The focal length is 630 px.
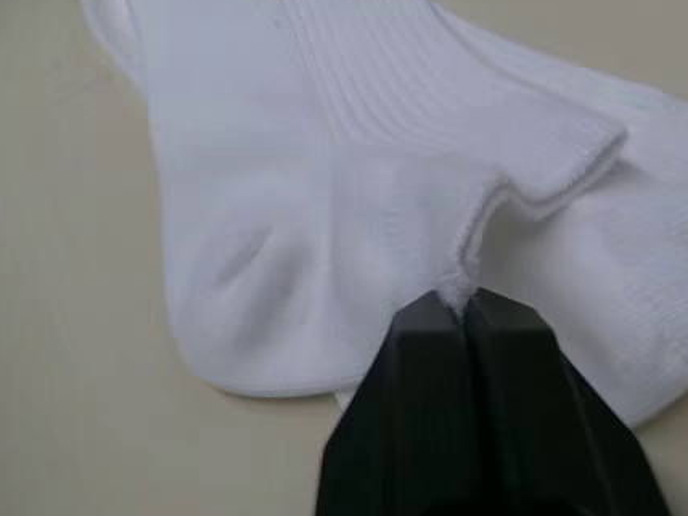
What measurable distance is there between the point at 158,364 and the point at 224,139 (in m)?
0.054

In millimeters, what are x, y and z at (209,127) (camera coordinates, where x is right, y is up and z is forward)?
(-32, 31, 155)

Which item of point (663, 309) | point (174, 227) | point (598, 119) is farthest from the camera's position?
point (174, 227)

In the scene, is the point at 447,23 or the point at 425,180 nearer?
the point at 425,180

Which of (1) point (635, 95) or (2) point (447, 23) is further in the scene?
(2) point (447, 23)

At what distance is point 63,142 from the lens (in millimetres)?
177

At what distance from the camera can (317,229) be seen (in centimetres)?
12.6

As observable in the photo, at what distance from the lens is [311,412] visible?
0.116m

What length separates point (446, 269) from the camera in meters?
0.097

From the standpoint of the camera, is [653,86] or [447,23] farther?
[447,23]

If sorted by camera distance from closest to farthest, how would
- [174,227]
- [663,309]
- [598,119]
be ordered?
1. [663,309]
2. [598,119]
3. [174,227]

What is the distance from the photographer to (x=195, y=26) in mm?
176

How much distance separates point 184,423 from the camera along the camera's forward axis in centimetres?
12.4

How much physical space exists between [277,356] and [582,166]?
0.066 metres

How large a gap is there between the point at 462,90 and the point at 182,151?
68 mm

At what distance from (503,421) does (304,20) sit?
0.440 ft

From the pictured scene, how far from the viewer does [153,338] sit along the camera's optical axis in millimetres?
135

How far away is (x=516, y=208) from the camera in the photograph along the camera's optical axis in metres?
0.107

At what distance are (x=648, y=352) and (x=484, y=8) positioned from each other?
106 millimetres

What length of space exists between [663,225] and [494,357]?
0.053 m

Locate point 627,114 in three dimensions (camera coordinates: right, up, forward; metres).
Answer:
(0.060, 0.030, 0.127)

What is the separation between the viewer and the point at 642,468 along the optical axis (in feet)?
0.198

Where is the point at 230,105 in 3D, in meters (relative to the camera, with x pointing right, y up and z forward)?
(-0.028, 0.038, 0.158)
